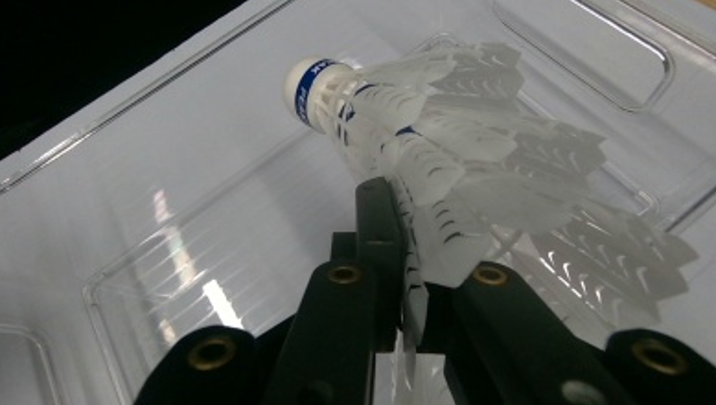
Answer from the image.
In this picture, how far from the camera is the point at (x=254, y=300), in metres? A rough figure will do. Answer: Looks like 0.20 m.
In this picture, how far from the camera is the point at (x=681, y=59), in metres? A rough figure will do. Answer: Looks like 0.21 m.
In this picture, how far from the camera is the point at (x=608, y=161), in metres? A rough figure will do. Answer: Looks like 0.19 m.
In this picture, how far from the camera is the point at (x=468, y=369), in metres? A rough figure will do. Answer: Looks like 0.07 m.
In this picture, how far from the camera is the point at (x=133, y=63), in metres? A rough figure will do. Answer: Looks like 0.28 m.
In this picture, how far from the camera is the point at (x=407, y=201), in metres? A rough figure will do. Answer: Looks like 0.10 m.
